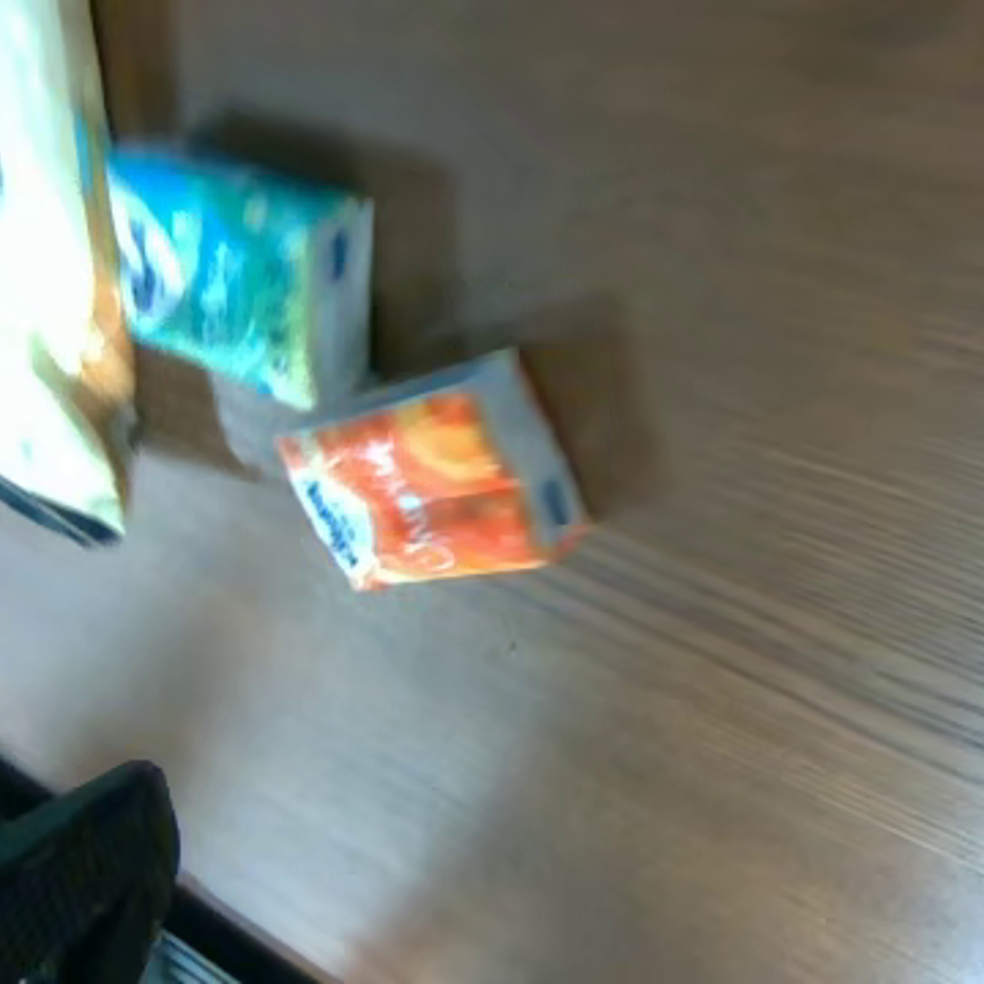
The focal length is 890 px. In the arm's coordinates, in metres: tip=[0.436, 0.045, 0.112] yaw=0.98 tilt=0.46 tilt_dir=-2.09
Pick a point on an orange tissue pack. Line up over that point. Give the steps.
Orange tissue pack: pixel (433, 482)
Going straight down, the gripper lands at: (848, 433)
Offset right in the picture ~ -0.092 m
Offset up in the picture ~ -0.021 m
Picture right, in the arm's axes = (cos(yaw), sin(yaw)) = (cos(0.98), sin(0.98)) = (0.557, 0.830)
Picture up, in the arm's axes = (-sin(yaw), cos(yaw)) = (-0.830, 0.557)
Move = offset right * picture right + offset up * picture up = -0.092 * (0.557, 0.830) + (-0.021) * (-0.830, 0.557) = (-0.034, -0.088) m
New position = tip + move = (0.436, 0.045) + (-0.034, -0.088) = (0.402, -0.043) m
Distance to move = sqrt((-0.034)**2 + (-0.088)**2) = 0.094 m
Already lined up (within 0.02 m)? 0.094 >= 0.02, so no
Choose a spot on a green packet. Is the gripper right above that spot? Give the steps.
Green packet: pixel (244, 244)
Going straight down, the gripper lands at: (848, 433)
Offset right in the picture ~ -0.146 m
Offset up in the picture ~ 0.031 m
Picture right, in the arm's axes = (cos(yaw), sin(yaw)) = (cos(0.98), sin(0.98)) = (0.557, 0.830)
Picture up, in the arm's axes = (-sin(yaw), cos(yaw)) = (-0.830, 0.557)
Move = offset right * picture right + offset up * picture up = -0.146 * (0.557, 0.830) + 0.031 * (-0.830, 0.557) = (-0.107, -0.104) m
New position = tip + move = (0.436, 0.045) + (-0.107, -0.104) = (0.329, -0.059) m
Distance to move = sqrt((-0.107)**2 + (-0.104)**2) = 0.149 m
Lined up (within 0.02 m)? 0.149 >= 0.02, so no
